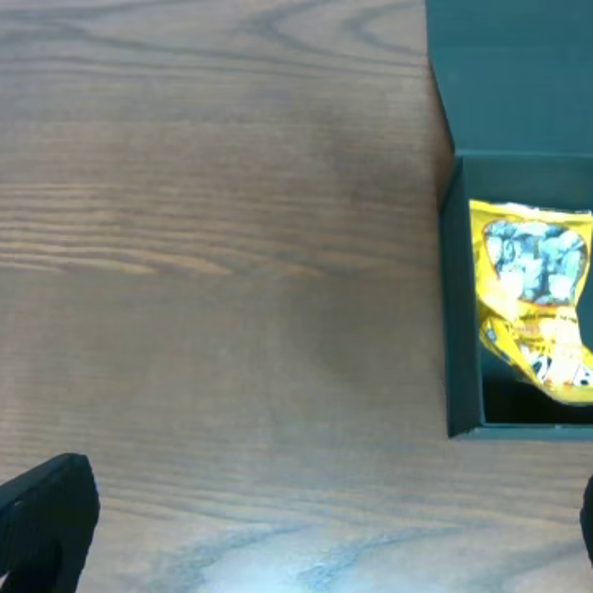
1. fingertips to the yellow candy bag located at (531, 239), forward component along the gripper's axis only? Measure in meters. Tell me briefly.
0.294 m.
2. Lateral offset, tool tip to the yellow candy bag? Measure in meters. Tell me briefly.
0.141 m to the right.
